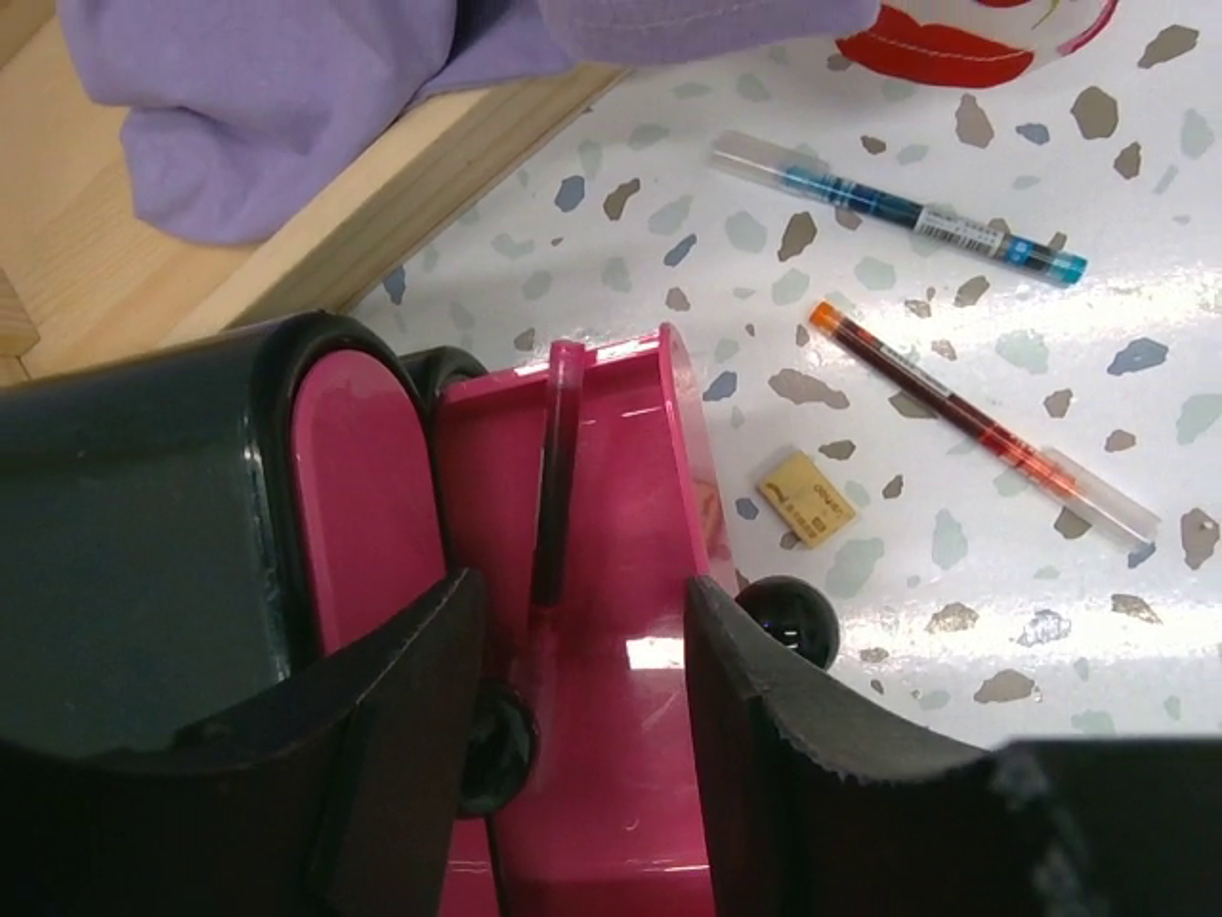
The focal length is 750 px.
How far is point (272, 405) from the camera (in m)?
0.139
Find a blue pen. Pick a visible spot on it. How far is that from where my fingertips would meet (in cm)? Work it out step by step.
Where the fingertips would meet: at (581, 587), depth ≈ 14.8 cm
Blue pen: at (749, 157), depth ≈ 29.3 cm
Forward = object depth - fingertip depth = 29.3 - 14.8 = 14.5 cm
Right of the fingertips ≈ 5.8 cm
Down from the fingertips ≈ -14.6 cm
Distance = √(forward² + right² + down²) = √(14.5² + 5.8² + (-14.6)²) = 21.4 cm
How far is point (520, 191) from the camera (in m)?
0.317
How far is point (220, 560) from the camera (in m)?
0.136
